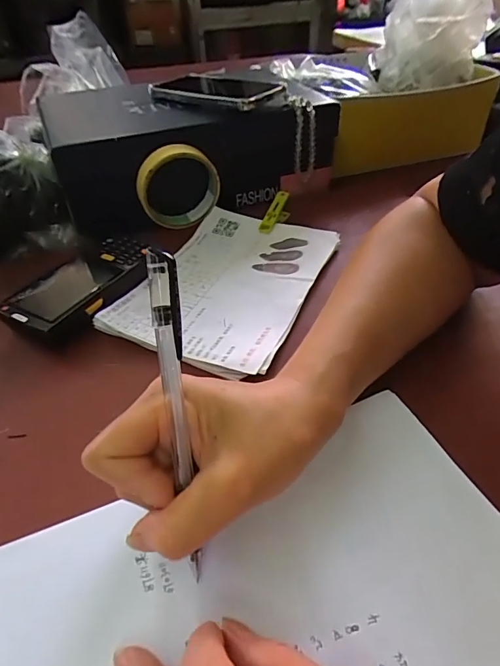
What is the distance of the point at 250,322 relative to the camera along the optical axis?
1.151ft

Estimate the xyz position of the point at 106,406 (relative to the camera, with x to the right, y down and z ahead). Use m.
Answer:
(-0.104, 0.053, 0.306)

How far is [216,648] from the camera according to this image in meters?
0.16

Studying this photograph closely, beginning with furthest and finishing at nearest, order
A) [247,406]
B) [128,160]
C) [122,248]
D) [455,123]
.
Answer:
[455,123] > [128,160] > [122,248] > [247,406]

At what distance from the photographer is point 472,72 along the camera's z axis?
618 mm

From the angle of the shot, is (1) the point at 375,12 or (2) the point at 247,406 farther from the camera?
(1) the point at 375,12

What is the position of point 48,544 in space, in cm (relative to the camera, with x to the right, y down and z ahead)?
(-11.0, 11.6, 23.1)

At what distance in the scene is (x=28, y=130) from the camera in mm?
575

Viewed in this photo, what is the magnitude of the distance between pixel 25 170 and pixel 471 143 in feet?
2.00

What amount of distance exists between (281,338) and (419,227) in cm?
13.2

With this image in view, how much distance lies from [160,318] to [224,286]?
0.21 metres

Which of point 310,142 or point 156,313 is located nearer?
point 156,313

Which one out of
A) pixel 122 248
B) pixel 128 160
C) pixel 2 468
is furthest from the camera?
pixel 128 160

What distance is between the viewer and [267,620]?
20.3 cm

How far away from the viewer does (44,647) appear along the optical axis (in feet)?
0.65

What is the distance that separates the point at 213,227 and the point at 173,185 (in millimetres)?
60

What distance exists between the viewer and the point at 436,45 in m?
0.60

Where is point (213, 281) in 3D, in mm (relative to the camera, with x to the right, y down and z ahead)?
(-34, -48, 396)

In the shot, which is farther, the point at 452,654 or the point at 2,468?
the point at 2,468

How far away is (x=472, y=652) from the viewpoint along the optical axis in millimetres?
185

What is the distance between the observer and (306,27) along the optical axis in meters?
2.04

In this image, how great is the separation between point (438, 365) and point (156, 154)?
1.047ft

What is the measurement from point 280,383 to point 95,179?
333mm
